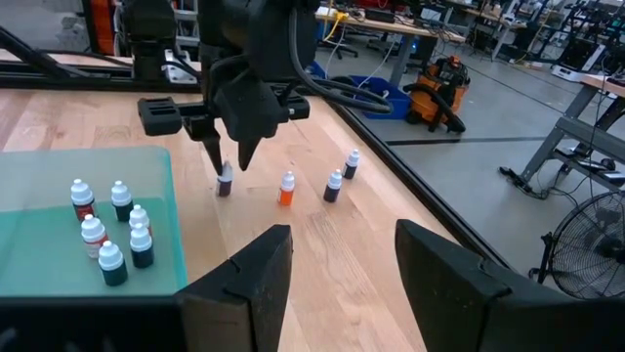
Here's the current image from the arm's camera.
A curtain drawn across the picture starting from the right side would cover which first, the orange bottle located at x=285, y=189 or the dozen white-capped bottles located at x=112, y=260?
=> The orange bottle
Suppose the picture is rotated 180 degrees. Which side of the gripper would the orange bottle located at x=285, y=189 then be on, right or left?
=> Right
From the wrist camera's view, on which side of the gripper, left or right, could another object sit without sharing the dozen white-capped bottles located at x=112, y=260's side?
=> Right
